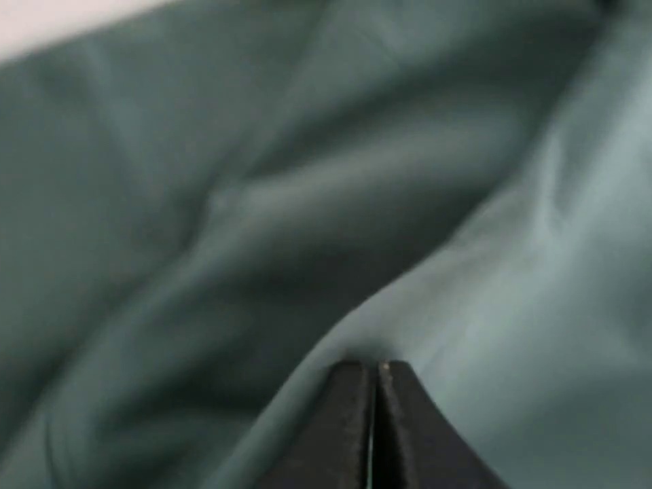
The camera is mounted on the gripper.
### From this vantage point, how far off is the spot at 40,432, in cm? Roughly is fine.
~16 centimeters

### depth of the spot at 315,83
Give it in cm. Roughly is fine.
~18 centimeters

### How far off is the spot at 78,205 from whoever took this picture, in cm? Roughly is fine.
~17 centimeters

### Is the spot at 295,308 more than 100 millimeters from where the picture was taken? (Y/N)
Y

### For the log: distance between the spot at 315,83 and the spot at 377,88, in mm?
~19 millimeters

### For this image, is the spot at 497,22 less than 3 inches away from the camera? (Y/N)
N

